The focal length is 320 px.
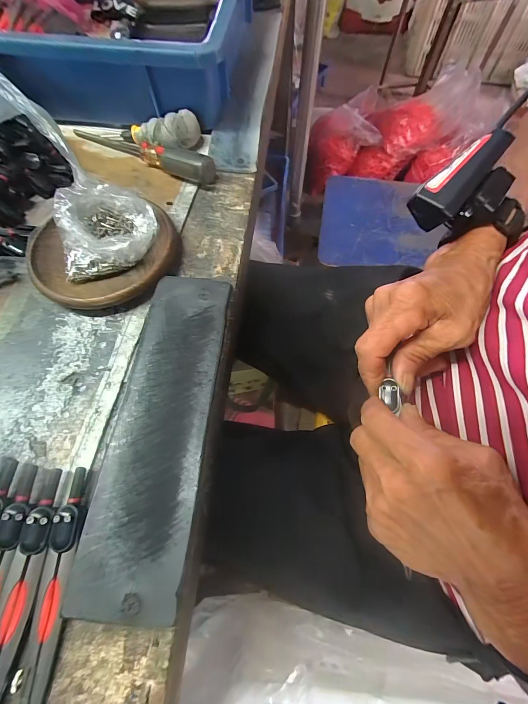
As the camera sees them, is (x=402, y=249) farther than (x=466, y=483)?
Yes

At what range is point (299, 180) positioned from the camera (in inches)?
36.41

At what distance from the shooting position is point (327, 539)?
284 mm

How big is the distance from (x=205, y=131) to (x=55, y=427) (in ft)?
1.055

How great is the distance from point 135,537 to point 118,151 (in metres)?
0.358

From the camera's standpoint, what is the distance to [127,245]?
0.240m

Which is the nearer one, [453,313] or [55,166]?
[453,313]

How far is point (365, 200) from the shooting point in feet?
3.315

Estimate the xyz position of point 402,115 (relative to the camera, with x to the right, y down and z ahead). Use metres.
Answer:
(0.447, -0.762, 1.020)

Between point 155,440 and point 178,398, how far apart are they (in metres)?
0.029

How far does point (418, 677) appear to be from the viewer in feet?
0.932

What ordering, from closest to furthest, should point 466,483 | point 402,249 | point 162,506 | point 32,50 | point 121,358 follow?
point 466,483, point 162,506, point 121,358, point 32,50, point 402,249

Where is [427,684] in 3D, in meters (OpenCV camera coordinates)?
(0.145, 0.294, 0.280)

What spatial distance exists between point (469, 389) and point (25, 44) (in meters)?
0.460

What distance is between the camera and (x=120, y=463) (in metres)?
0.190

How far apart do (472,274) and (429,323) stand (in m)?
0.044

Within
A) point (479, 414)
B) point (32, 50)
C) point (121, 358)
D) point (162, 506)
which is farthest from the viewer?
point (32, 50)

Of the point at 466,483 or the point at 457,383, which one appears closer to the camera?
the point at 466,483

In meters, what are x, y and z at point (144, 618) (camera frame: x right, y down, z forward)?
(-0.061, 0.136, 0.161)

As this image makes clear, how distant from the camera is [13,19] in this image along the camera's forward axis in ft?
1.086

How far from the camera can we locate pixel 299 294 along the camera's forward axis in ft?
1.092

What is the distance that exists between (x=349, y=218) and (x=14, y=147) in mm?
877

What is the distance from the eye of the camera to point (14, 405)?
0.713 feet
